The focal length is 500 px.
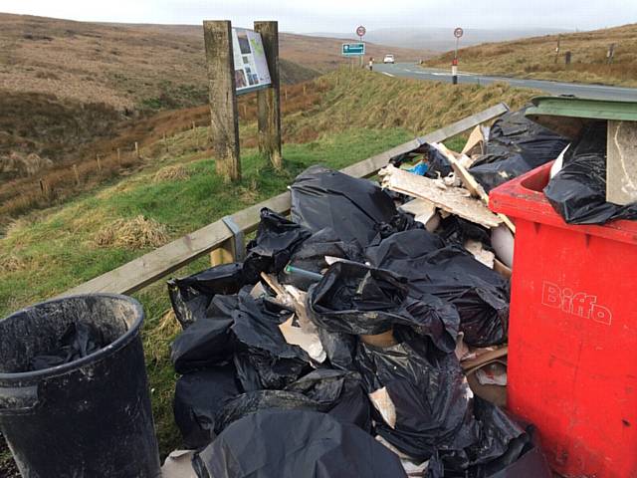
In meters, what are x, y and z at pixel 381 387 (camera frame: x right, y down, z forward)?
(0.28, 0.67, 2.22)

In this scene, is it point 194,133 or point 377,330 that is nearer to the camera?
point 377,330

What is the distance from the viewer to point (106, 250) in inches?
203

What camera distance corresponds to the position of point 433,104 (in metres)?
15.3

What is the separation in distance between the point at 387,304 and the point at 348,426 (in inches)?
25.6

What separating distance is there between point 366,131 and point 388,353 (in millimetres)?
10391

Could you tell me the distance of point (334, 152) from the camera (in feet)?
31.6

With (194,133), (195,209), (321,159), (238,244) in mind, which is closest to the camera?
(238,244)

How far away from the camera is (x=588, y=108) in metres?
1.75

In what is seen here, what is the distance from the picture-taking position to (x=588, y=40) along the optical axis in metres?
37.6

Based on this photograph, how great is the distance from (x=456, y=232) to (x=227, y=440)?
2423mm

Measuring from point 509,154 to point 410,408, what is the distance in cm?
306

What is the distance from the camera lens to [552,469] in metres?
2.21

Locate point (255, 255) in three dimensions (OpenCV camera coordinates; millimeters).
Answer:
(-385, 100, 3018)

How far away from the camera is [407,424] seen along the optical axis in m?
2.15

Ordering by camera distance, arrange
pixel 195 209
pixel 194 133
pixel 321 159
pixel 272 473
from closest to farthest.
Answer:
pixel 272 473 → pixel 195 209 → pixel 321 159 → pixel 194 133

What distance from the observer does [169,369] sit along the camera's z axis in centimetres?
294

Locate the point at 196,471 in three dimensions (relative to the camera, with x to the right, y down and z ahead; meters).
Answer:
(-0.46, 0.87, 1.86)

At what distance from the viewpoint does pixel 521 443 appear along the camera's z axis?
2098 mm

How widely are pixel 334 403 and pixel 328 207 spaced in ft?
5.92

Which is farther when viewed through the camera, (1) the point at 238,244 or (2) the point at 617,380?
(1) the point at 238,244

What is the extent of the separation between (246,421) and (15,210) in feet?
39.5

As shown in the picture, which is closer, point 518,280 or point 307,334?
point 518,280
